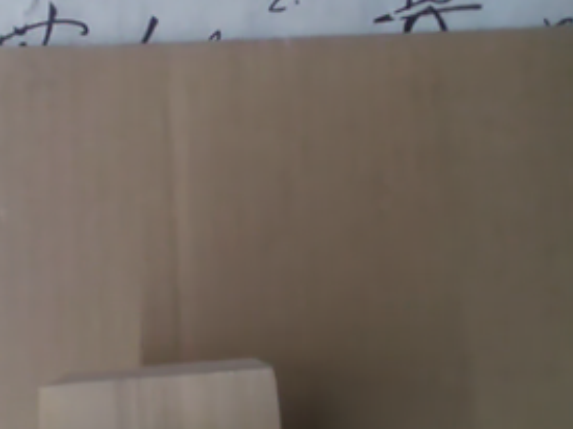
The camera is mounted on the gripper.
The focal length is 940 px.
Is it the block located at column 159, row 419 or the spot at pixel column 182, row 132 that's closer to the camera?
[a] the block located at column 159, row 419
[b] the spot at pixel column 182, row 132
a
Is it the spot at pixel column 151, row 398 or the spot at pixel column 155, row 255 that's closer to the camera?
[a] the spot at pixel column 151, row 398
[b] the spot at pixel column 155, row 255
a
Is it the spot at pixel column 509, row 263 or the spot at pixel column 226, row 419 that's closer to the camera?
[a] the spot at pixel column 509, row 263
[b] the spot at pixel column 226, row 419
b
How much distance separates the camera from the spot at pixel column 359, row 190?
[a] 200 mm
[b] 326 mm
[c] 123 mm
b
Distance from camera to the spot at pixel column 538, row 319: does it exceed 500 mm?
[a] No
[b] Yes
a
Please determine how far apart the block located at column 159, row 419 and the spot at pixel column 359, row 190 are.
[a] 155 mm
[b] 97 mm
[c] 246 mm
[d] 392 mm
a
